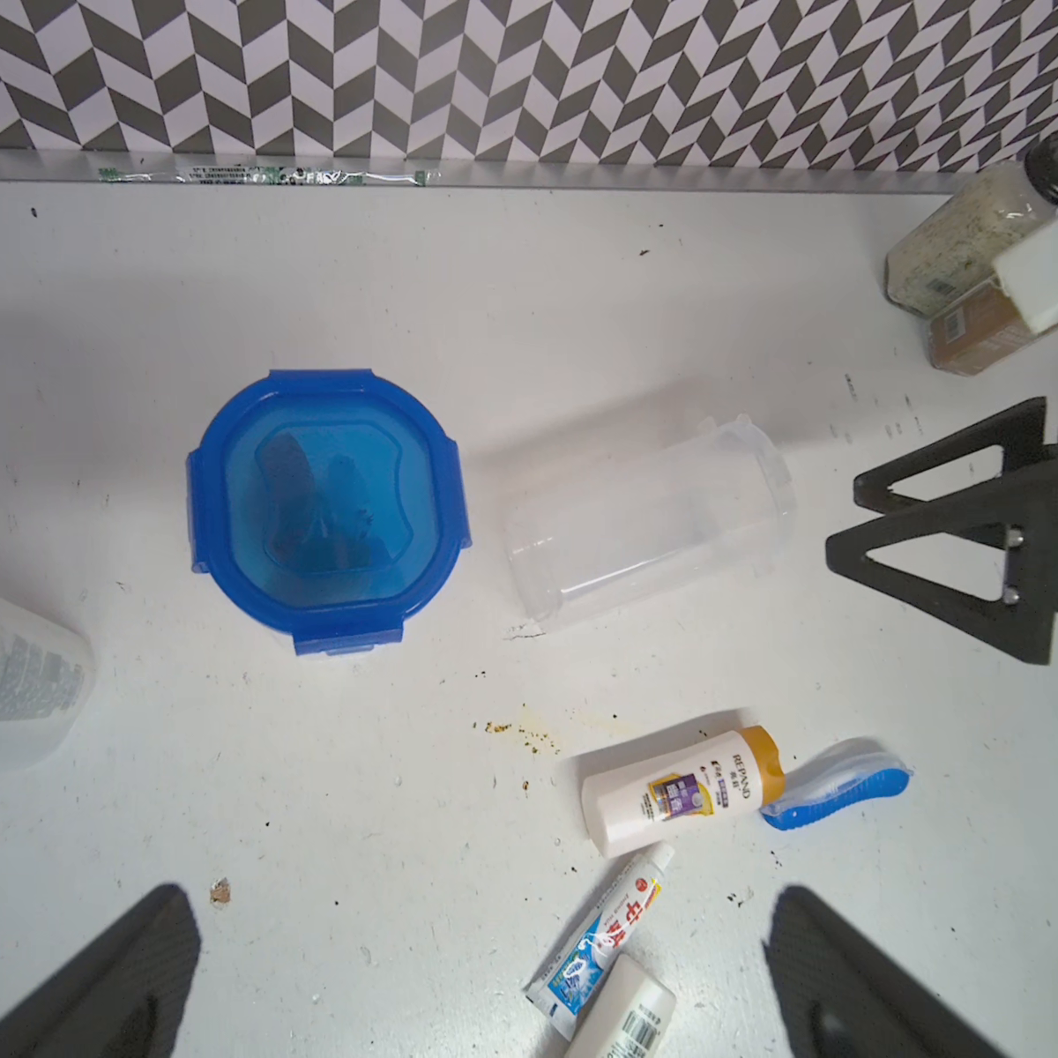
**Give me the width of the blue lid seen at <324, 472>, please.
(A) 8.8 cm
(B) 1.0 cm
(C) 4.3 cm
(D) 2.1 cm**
(A)

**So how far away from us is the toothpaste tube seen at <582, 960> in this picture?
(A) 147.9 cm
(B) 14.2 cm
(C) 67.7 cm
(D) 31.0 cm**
(D)

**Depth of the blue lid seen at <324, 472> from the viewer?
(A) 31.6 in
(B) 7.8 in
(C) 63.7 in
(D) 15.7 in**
(B)

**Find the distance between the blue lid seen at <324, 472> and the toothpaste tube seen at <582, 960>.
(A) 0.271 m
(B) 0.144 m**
(A)

